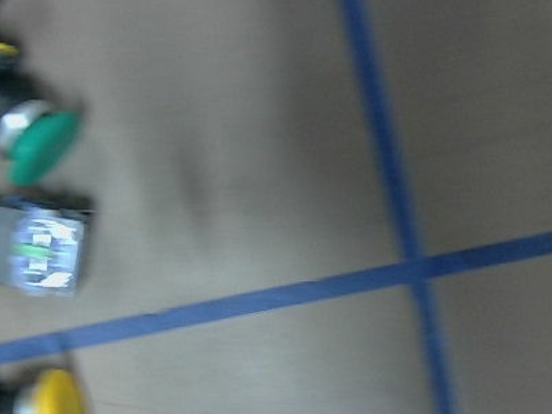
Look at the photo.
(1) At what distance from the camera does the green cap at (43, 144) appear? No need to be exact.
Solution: 25cm.
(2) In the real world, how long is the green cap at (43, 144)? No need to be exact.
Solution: 4cm.
